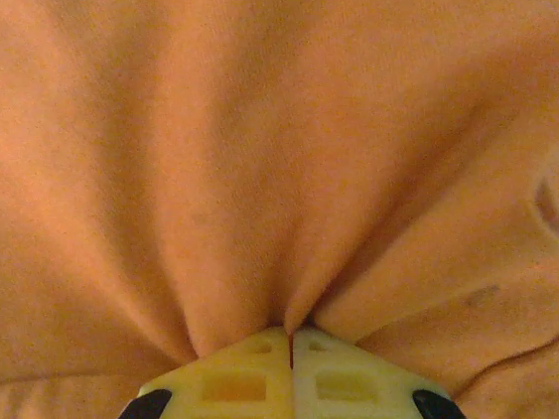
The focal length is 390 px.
how far away is pixel (357, 313) from the camera in this shot
8.4 centimeters
Checking: how far is pixel (282, 177) from my camera right now?
7.9 centimeters
From the viewpoint of this shot, is pixel (266, 406) under 4.8 centimeters away? (Y/N)
N
Does pixel (288, 139) sit beyond the 20 centimeters mark from the camera? (Y/N)
N
what is distance of pixel (202, 100) to the camera
7.2 centimeters
Along the viewing direction, how far away is pixel (17, 159)?
7.9 centimeters
Tell me the distance from the camera to pixel (135, 129).
7.7 centimeters
